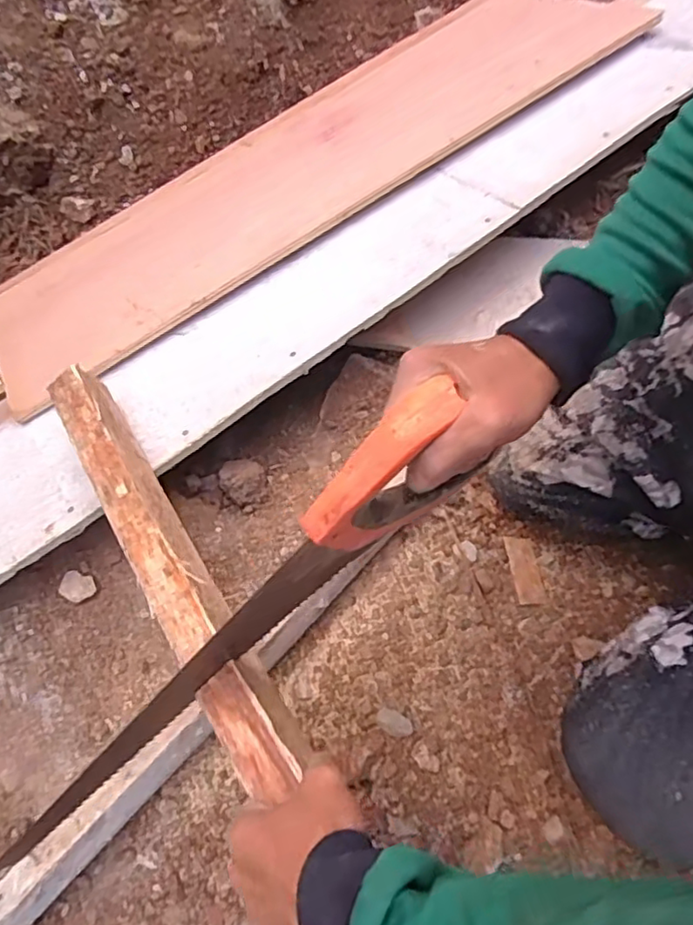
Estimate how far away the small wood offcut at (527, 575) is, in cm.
61.3
